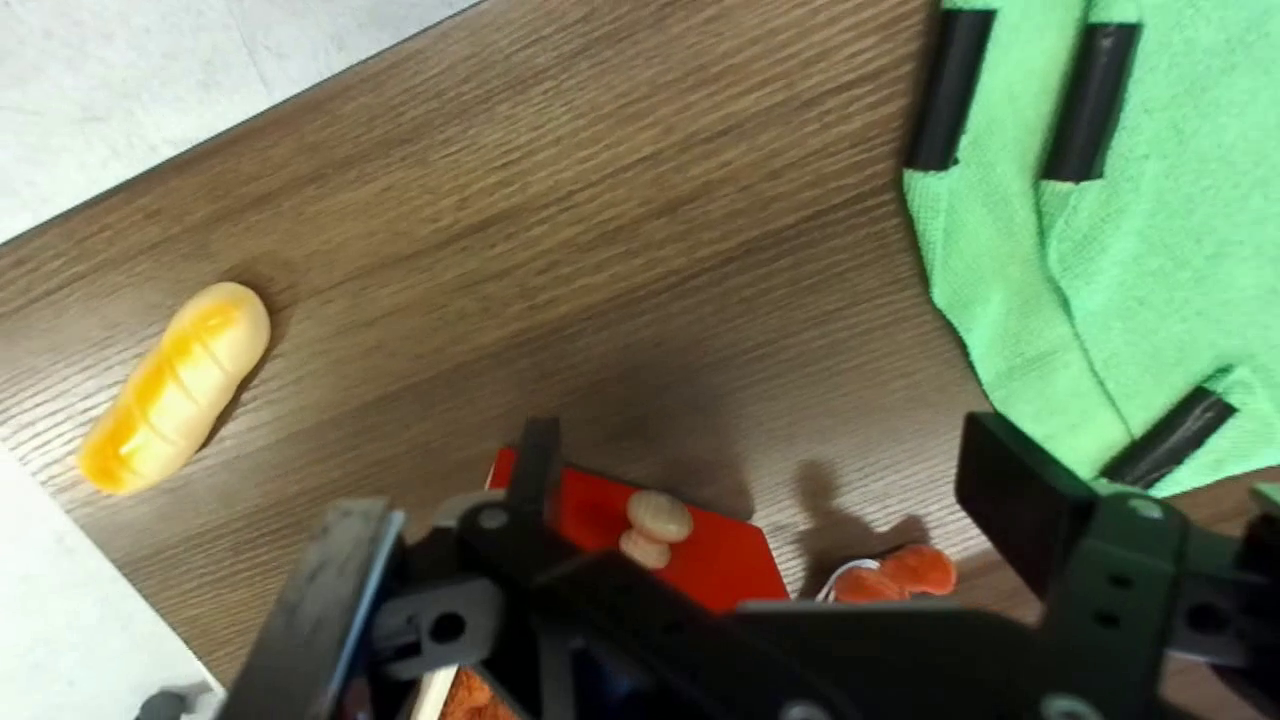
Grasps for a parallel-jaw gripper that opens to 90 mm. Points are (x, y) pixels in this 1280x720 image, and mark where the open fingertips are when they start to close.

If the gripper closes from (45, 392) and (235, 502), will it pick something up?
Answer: Yes

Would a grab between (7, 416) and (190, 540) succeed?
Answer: No

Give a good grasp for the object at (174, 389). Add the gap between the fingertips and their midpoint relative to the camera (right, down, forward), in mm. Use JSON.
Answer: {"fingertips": [[125, 333], [255, 421]], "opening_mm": 54, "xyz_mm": [-167, 6, 274]}

